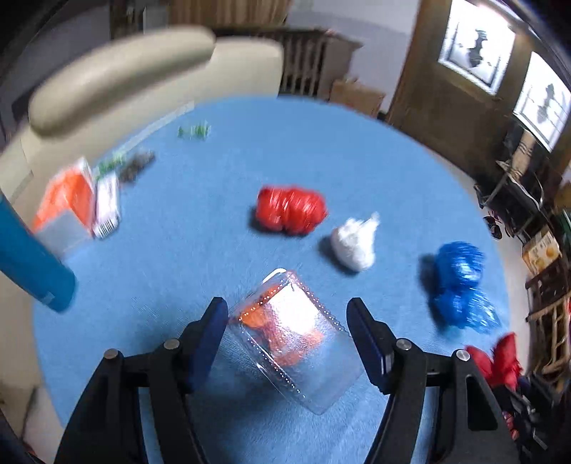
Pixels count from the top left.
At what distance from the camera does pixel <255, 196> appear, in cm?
Roughly 29.3 cm

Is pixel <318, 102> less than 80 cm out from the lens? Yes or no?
Yes

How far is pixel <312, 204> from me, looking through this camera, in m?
Roughly 0.241 m

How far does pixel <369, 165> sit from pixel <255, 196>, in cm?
Roughly 22.9 cm

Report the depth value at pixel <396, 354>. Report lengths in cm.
Roughly 6.8 cm

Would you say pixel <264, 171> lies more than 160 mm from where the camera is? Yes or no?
Yes

